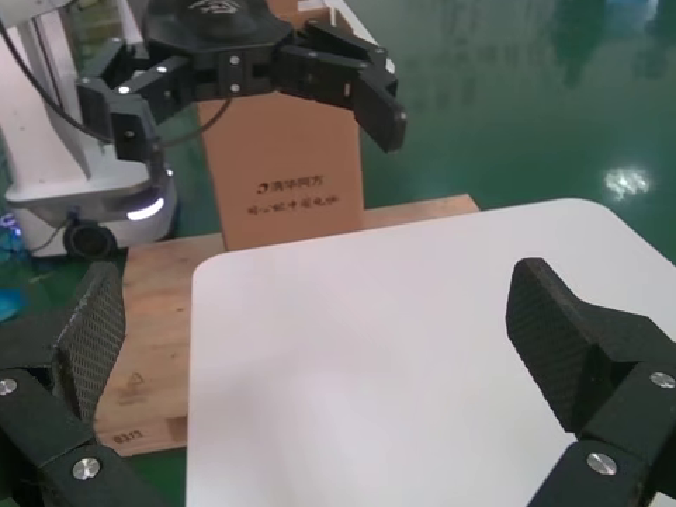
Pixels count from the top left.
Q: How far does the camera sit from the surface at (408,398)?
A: 632 mm.
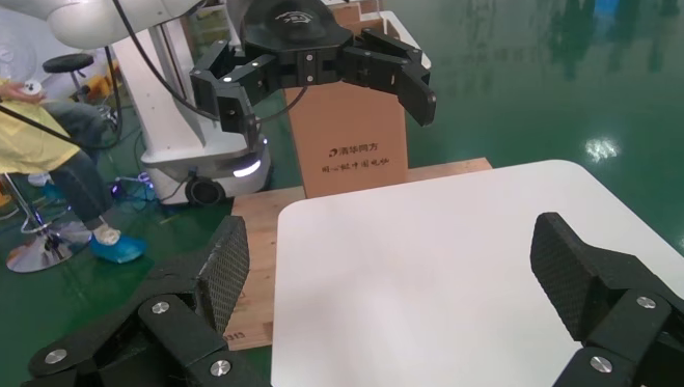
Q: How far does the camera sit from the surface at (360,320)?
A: 614 mm.
